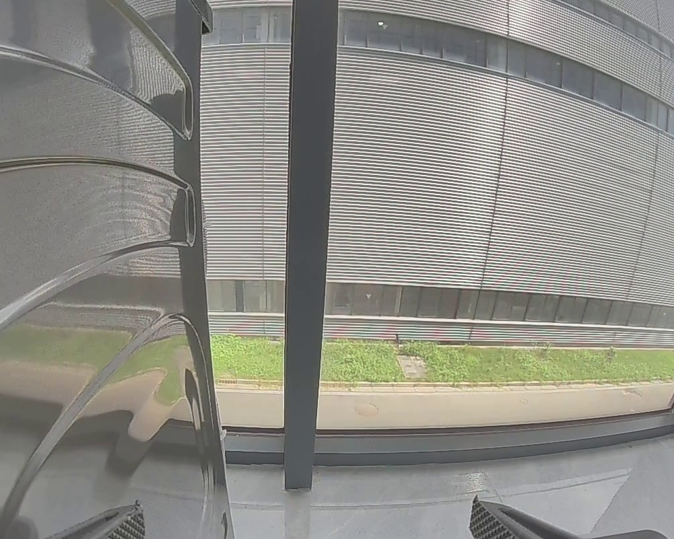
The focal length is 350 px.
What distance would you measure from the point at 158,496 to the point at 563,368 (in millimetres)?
1083

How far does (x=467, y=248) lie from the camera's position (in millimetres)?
788

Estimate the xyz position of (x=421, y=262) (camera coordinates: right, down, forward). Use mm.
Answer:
(189, -19, 786)

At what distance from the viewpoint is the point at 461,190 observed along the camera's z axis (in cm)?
75.3

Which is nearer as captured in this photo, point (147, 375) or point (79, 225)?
point (79, 225)

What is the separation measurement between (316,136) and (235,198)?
23.2 centimetres

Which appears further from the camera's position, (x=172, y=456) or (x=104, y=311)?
(x=172, y=456)

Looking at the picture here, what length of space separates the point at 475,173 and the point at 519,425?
29.18 inches

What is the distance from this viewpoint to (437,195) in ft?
2.465

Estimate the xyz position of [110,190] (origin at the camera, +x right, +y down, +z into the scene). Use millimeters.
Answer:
(-106, -41, 147)

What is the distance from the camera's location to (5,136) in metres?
0.079

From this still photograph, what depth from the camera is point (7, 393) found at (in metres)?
0.076

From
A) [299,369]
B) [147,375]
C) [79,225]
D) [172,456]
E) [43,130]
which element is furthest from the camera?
[299,369]

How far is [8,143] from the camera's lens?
0.080m

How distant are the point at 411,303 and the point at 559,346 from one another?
0.480 meters

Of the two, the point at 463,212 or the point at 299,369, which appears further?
the point at 463,212

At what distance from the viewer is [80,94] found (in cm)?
11.6

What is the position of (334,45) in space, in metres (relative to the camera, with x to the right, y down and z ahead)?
(0.002, -0.351, 0.511)

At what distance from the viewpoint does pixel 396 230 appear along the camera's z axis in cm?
76.2

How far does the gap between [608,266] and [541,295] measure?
0.234 metres

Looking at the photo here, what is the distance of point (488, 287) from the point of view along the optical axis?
2.686ft

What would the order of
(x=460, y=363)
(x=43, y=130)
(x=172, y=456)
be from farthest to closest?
(x=460, y=363)
(x=172, y=456)
(x=43, y=130)

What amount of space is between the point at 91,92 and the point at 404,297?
2.425 feet
